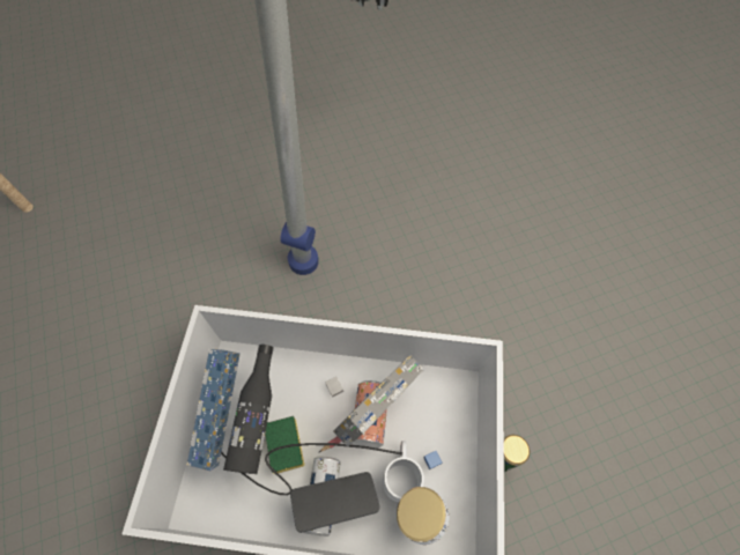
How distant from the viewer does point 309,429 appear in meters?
1.004

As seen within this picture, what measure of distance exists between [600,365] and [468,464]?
376 millimetres

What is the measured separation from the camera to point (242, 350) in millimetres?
1082

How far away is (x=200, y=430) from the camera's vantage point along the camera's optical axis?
2.856 ft

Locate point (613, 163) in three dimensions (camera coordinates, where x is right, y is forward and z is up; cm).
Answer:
(68.0, 135.3, 31.8)

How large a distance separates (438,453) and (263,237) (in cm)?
66.1

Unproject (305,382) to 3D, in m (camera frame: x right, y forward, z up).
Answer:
(-0.139, 1.050, -0.227)

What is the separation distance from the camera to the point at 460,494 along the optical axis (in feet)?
3.116

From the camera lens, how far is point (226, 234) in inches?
48.38

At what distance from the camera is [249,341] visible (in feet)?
3.525

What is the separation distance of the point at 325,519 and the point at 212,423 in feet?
0.855

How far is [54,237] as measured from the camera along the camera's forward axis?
121.8cm

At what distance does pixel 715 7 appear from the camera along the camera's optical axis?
1.690 metres

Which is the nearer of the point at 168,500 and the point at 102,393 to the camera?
the point at 168,500

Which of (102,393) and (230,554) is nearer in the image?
(230,554)

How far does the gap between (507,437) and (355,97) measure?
3.475 feet

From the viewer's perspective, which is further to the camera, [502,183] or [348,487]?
[502,183]

